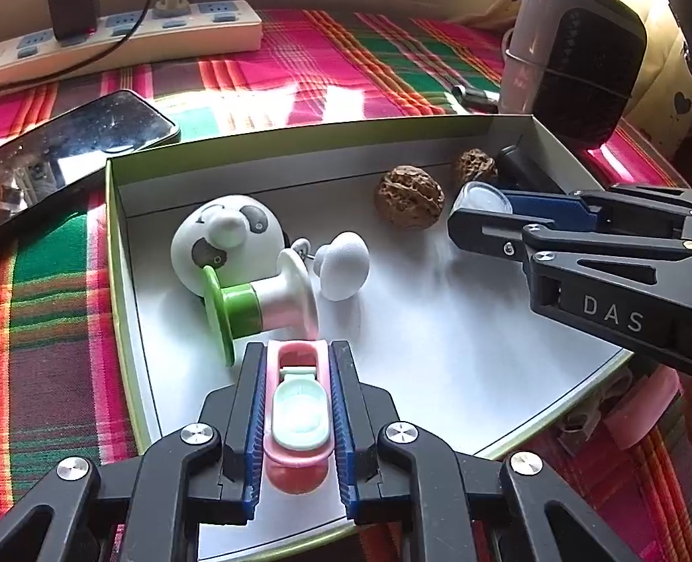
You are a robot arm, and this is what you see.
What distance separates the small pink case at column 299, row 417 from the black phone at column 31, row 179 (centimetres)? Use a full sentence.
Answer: The segment joining the small pink case at column 299, row 417 and the black phone at column 31, row 179 has a length of 17cm.
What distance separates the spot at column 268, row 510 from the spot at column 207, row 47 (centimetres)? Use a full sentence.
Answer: The segment joining the spot at column 268, row 510 and the spot at column 207, row 47 has a length of 31cm.
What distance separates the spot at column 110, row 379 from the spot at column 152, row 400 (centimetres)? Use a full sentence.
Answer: The segment joining the spot at column 110, row 379 and the spot at column 152, row 400 has a length of 2cm.
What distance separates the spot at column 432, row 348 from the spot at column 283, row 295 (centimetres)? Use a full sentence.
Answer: The segment joining the spot at column 432, row 348 and the spot at column 283, row 295 has a length of 7cm.
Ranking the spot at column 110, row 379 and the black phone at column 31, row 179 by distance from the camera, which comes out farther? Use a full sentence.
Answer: Looking at the spot at column 110, row 379 and the black phone at column 31, row 179, the one further back is the black phone at column 31, row 179.
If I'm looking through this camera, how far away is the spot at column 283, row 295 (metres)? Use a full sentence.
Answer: In camera coordinates, the spot at column 283, row 295 has a depth of 0.12m.
